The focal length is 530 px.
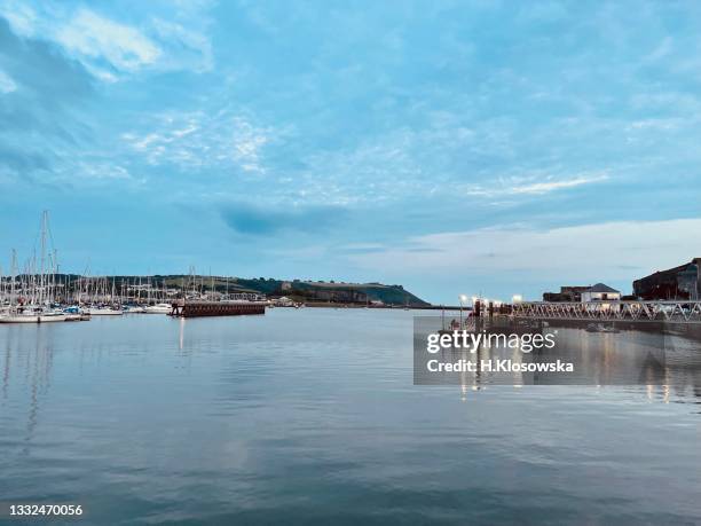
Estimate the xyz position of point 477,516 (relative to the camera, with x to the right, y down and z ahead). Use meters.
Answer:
(3.74, 7.48, 15.52)

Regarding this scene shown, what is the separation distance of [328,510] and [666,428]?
20.5 metres

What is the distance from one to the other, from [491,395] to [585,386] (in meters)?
10.1

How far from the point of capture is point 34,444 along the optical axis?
23.0 meters

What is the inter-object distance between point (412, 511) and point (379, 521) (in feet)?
4.28

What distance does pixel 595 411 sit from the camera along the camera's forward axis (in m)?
31.6

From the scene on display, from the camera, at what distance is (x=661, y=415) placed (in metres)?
30.6

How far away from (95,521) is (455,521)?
1027cm

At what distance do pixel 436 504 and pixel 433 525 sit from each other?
1.56 metres

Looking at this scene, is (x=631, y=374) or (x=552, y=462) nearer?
(x=552, y=462)

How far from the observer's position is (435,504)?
53.8 ft

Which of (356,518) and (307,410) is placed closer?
(356,518)

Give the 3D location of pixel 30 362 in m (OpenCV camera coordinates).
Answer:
(-32.30, 10.05, 53.00)

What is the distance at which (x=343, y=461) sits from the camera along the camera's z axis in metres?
21.0

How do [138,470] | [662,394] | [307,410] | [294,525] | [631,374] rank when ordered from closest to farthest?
1. [294,525]
2. [138,470]
3. [307,410]
4. [662,394]
5. [631,374]

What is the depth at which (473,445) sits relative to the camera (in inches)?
932

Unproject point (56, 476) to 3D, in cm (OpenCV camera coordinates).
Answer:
(-1046, 758, 1870)

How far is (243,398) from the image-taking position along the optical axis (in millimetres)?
35594

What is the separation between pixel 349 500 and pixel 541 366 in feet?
154

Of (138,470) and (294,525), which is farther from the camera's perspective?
(138,470)

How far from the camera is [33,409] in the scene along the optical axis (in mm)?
30453

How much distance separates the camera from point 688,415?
30.7m

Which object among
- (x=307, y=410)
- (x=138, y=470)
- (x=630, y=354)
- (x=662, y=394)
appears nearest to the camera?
(x=138, y=470)
